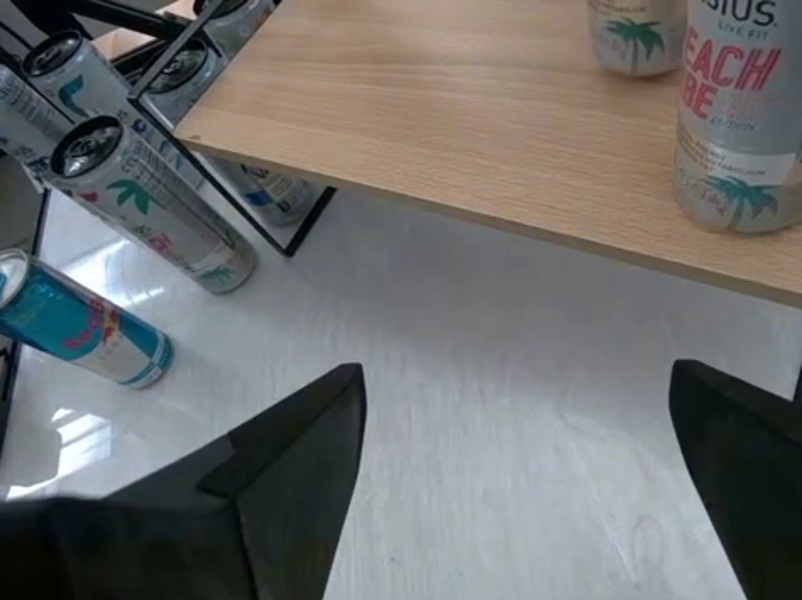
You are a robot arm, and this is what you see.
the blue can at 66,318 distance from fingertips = 38 cm
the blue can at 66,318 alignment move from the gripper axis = left by 28 cm and down by 8 cm
